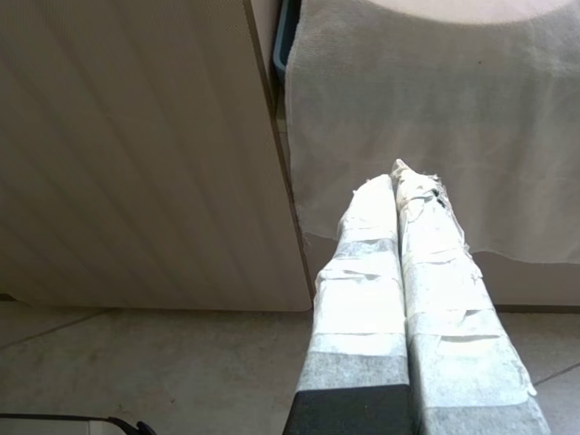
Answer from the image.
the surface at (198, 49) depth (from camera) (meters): 0.318
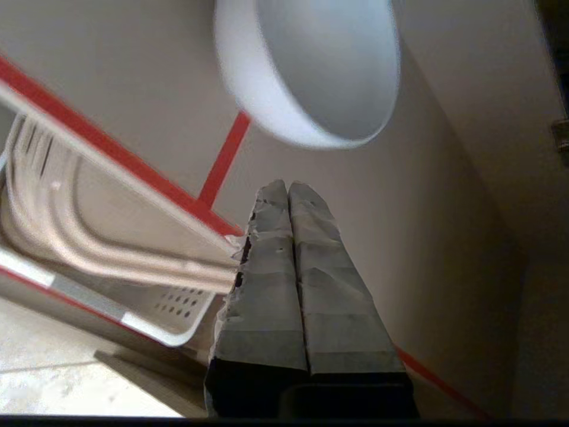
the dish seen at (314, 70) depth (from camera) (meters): 0.225
